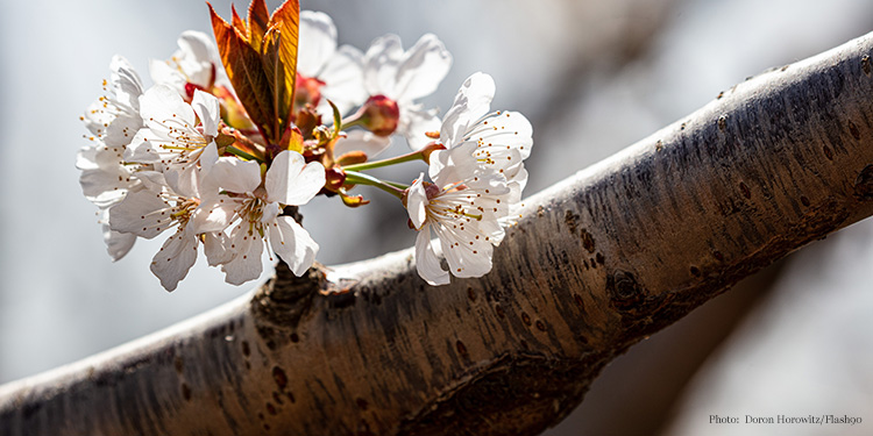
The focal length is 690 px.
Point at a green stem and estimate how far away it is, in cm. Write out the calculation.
Position in the image: (385, 162)
Edges: (342, 169), (423, 155)
Size in pixels = sqrt((423 - 342)^2 + (169 - 155)^2) = 82 px
Physical size ≈ 1.7 cm
Depth = focal length * physical size / size in pixels = 690 * 1.7 / 82 = 14.3 cm
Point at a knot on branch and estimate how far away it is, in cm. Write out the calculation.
Position in the image: (285, 298)
Edges: (258, 322), (320, 266)
Size in pixels = sqrt((320 - 258)^2 + (322 - 266)^2) = 84 px
Physical size ≈ 2.0 cm
Depth = focal length * physical size / size in pixels = 690 * 2.0 / 84 = 16.4 cm
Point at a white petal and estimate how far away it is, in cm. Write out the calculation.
Position in the image: (467, 107)
Edges: (444, 143), (488, 76)
Size in pixels = sqrt((488 - 444)^2 + (143 - 76)^2) = 80 px
Physical size ≈ 1.5 cm
Depth = focal length * physical size / size in pixels = 690 * 1.5 / 80 = 12.9 cm
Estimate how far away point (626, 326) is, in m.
0.148
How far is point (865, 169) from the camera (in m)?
0.124
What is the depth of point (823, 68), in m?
0.128
